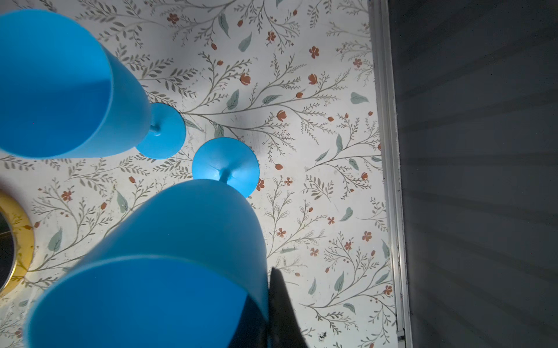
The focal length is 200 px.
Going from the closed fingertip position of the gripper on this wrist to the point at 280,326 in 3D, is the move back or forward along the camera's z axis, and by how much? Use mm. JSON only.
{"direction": "back", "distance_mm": 32}

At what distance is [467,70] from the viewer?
254 mm

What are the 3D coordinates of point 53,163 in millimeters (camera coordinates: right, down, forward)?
(-291, -8, 263)

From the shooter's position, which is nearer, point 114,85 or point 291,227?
point 114,85

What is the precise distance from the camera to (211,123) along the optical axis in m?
0.289

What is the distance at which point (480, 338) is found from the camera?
10.60 inches

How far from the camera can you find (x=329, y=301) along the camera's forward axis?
0.318 m

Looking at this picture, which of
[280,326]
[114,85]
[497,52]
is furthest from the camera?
[497,52]

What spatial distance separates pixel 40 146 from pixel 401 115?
47.2 centimetres

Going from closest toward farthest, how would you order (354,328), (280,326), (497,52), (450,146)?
1. (280,326)
2. (497,52)
3. (450,146)
4. (354,328)

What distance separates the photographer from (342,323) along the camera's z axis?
321 millimetres

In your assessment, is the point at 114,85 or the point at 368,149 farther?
the point at 368,149

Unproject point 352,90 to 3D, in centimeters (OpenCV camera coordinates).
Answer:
(13.6, -12.1, 31.7)

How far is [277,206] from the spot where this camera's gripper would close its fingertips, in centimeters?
21.1

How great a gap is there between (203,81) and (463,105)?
1.181ft

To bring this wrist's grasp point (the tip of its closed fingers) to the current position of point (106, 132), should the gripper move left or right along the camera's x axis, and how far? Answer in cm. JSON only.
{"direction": "left", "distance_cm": 10.7}

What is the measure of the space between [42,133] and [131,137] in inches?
2.23

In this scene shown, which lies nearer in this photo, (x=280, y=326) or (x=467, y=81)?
(x=280, y=326)

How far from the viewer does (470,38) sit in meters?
0.247

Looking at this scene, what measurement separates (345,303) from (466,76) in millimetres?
355

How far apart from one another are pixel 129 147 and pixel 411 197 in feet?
1.430

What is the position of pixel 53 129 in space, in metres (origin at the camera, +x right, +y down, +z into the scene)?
(-0.170, -0.030, 0.154)

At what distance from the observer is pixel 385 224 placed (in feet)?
1.077

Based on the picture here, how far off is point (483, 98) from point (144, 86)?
0.442 metres

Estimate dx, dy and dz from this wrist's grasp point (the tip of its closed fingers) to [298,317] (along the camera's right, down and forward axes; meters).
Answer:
(0.049, 0.171, 0.218)

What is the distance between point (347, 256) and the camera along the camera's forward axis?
32.0cm

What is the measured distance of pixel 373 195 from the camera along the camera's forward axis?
1.064 ft
